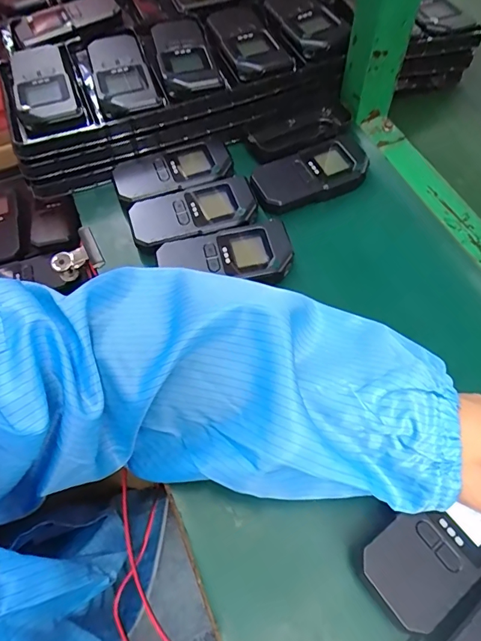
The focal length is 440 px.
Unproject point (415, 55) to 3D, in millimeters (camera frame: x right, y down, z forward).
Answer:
(188, -285, 469)

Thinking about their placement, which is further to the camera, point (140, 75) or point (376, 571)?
point (140, 75)

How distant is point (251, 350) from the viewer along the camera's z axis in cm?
27.8

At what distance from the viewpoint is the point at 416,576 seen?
0.829ft

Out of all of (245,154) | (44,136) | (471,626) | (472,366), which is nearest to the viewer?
(471,626)

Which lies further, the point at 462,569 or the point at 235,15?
the point at 235,15

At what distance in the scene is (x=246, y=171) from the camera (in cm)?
42.6

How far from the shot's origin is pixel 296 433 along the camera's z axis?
254 mm

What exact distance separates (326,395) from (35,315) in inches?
7.13

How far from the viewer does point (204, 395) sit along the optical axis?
28.5 centimetres

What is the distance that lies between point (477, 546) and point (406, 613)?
2.38 inches

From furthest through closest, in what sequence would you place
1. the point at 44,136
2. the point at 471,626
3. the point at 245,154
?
the point at 245,154 > the point at 44,136 > the point at 471,626

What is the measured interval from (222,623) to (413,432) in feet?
0.543

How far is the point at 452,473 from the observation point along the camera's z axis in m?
0.255

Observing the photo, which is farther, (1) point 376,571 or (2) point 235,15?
(2) point 235,15

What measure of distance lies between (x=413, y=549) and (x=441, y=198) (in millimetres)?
317

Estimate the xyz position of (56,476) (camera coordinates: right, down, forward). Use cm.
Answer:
(-11.7, 10.0, 27.8)

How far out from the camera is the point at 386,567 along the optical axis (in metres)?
0.254

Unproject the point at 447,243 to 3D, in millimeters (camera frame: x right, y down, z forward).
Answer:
(187, -70, 394)

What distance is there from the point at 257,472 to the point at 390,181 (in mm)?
318

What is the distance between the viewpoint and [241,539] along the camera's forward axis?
291 mm

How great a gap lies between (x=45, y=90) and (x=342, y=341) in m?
0.375

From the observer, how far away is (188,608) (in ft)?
1.431
